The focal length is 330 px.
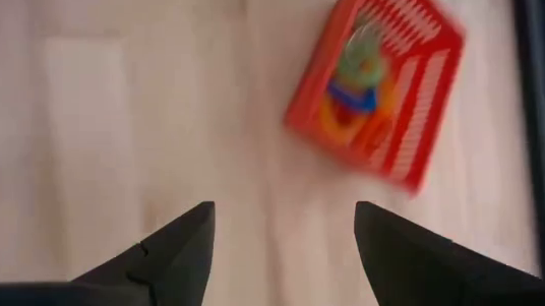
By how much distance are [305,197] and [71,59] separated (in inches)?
7.25

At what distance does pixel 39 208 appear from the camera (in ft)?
0.581

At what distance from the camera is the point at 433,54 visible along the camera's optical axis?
0.303 m

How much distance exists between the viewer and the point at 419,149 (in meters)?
0.265

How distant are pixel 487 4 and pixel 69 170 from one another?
466 millimetres

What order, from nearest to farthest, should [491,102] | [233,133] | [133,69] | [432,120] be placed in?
[133,69]
[233,133]
[432,120]
[491,102]

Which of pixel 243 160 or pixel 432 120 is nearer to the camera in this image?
pixel 243 160

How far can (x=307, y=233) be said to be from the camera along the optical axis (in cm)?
25.9

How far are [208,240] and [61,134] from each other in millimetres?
142

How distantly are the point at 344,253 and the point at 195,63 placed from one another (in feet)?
0.626

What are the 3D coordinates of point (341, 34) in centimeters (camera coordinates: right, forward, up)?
(4.8, 23.2, 8.3)

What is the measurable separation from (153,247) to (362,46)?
0.264 metres

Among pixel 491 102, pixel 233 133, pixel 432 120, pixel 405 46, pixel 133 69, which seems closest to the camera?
pixel 133 69

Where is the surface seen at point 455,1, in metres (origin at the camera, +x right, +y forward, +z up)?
(0.200, 0.367, 0.166)

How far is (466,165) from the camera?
0.361 metres

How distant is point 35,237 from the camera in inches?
6.91

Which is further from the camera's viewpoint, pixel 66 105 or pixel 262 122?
pixel 262 122

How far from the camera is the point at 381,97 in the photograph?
297 millimetres

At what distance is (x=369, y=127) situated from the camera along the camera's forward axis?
0.288m

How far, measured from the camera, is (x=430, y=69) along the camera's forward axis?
0.297 m

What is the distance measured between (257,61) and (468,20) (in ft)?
0.910

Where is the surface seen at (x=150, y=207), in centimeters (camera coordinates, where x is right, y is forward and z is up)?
(-7.7, 20.5, -3.5)
